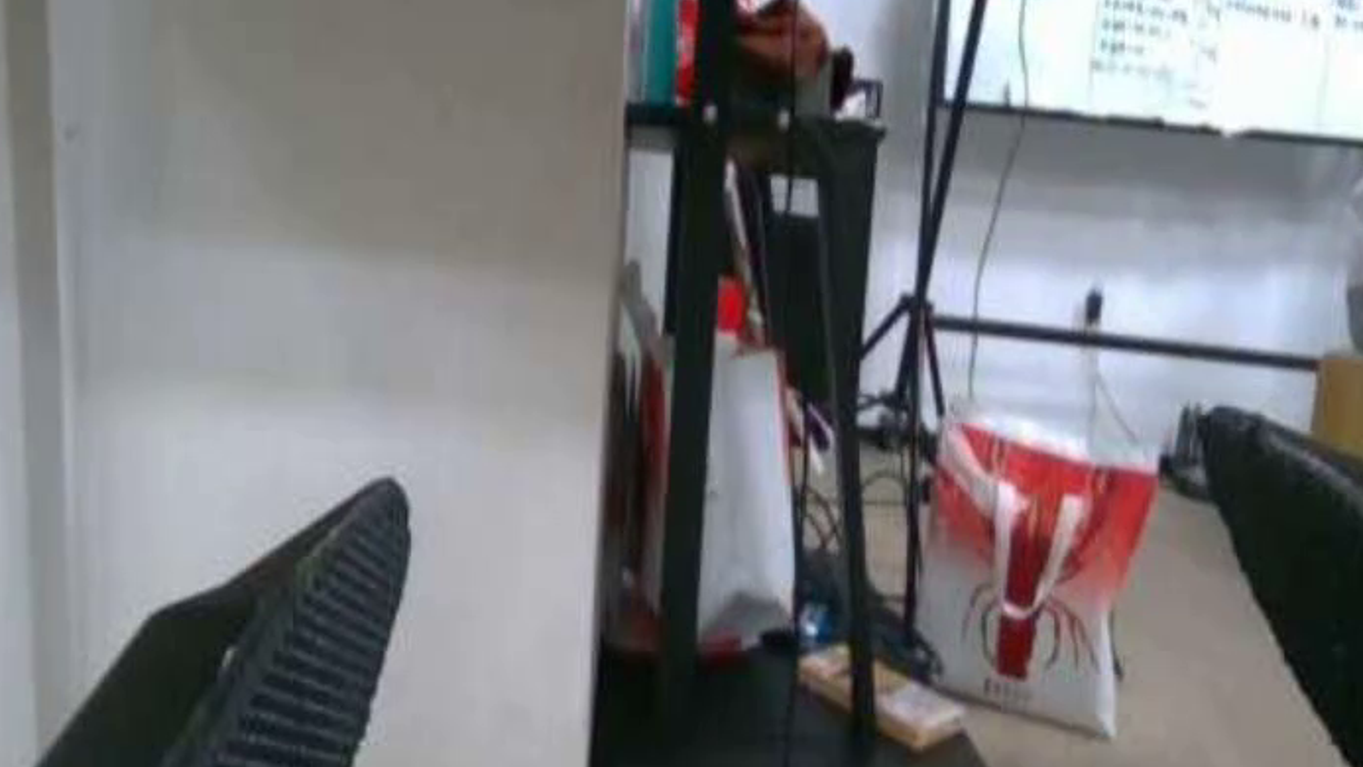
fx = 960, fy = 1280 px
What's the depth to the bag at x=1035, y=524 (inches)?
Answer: approximately 51.2 inches
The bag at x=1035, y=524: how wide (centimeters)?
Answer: approximately 26.2 centimeters
